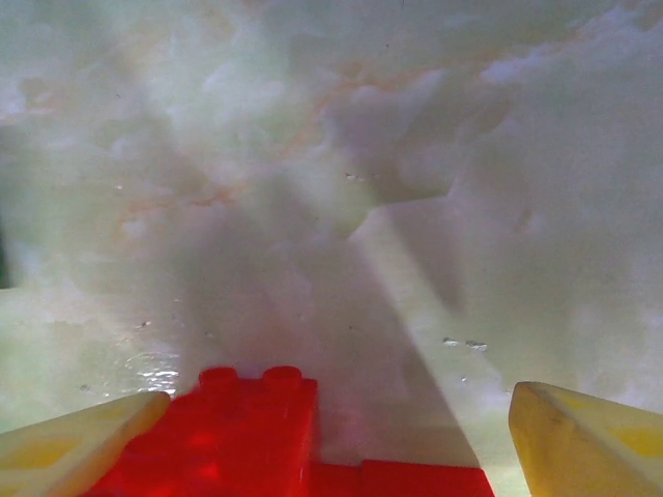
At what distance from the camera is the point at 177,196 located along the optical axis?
10.2 centimetres

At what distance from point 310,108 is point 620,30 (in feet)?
0.24

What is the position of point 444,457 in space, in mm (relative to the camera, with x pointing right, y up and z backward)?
(29, -55, -105)

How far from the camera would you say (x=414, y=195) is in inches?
3.84

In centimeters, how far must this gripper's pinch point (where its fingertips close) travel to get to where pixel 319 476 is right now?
2.4

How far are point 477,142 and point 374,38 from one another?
3.4cm

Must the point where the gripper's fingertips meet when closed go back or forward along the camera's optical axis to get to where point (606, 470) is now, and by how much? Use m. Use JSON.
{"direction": "back", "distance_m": 0.031}

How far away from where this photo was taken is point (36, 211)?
10.5 cm

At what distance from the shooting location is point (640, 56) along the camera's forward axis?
0.09m

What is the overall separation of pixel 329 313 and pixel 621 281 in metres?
0.07

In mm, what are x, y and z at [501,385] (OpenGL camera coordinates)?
(42, -35, -102)

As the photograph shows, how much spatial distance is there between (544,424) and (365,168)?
0.219 feet

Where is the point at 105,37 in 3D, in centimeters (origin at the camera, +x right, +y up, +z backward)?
(-5.6, 5.2, -9.8)

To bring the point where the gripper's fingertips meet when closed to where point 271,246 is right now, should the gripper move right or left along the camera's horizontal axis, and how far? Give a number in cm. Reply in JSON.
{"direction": "left", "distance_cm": 1.7}

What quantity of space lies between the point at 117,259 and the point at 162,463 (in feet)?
0.18

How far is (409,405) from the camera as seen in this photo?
104mm

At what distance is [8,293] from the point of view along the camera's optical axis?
10.8 centimetres

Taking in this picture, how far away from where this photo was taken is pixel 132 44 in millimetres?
98

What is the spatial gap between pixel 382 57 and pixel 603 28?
50 mm

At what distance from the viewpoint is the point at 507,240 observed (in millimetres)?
97

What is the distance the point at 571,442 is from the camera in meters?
0.07

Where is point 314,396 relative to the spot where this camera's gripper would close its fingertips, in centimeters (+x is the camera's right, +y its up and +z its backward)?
(-0.7, 0.1, -0.4)
